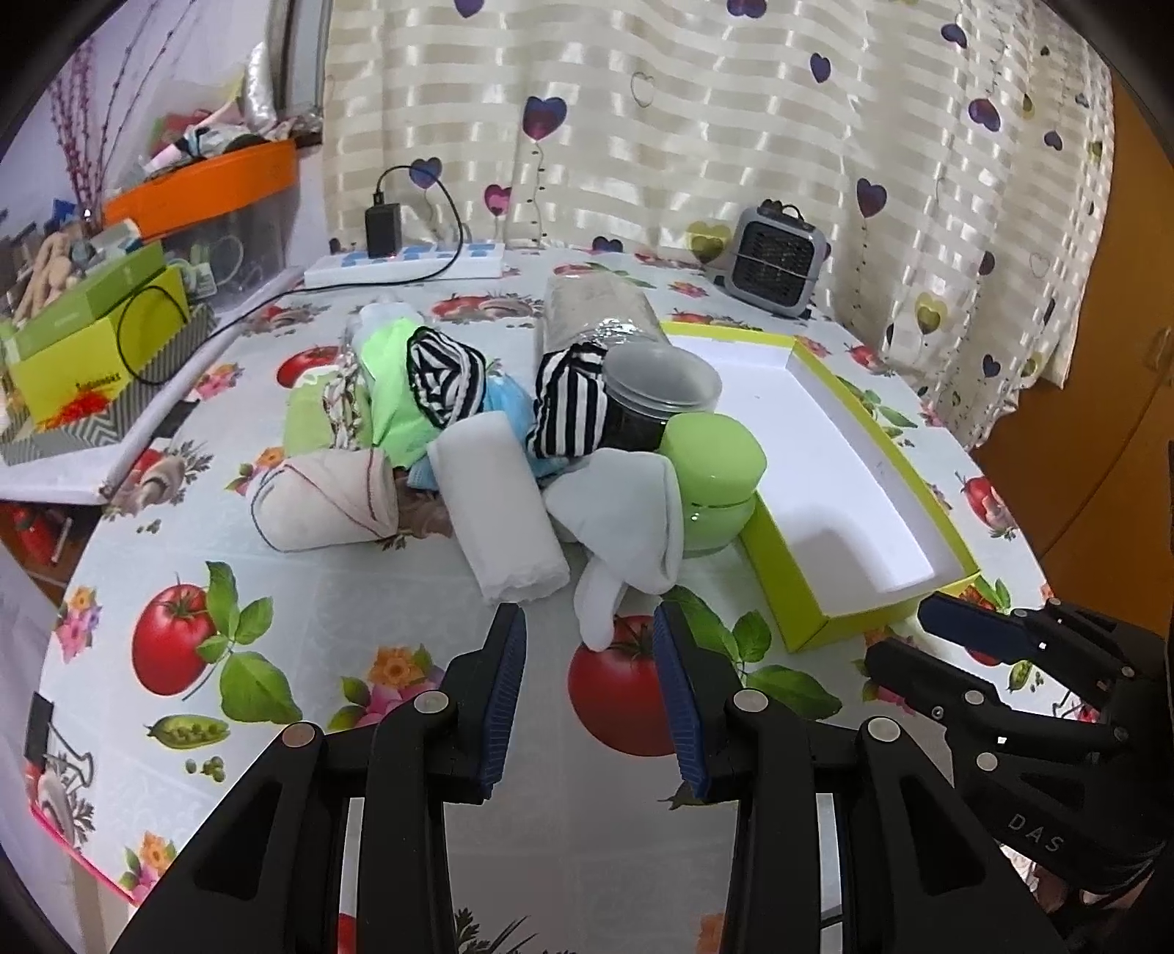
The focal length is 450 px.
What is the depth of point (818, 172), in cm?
49.2
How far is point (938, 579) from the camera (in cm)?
23.5
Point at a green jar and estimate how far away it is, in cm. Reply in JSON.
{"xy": [719, 461], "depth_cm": 19.8}
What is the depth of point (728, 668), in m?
0.090
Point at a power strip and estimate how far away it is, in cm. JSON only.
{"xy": [483, 260], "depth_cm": 46.9}
